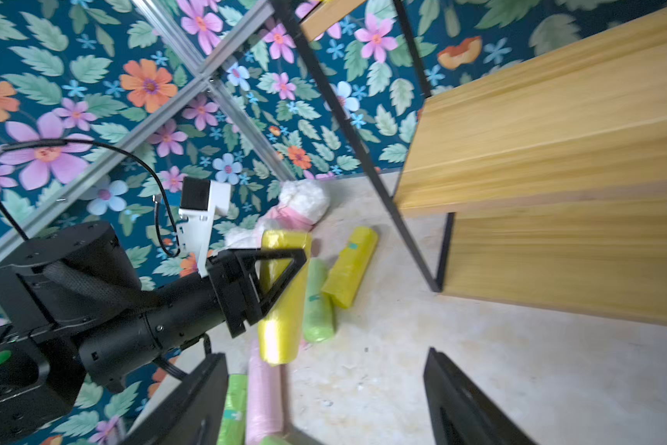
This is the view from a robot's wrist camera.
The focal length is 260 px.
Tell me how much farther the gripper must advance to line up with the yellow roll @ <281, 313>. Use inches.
5.0in
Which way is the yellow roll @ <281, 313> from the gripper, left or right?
Left
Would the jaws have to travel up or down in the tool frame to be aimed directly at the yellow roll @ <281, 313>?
Down
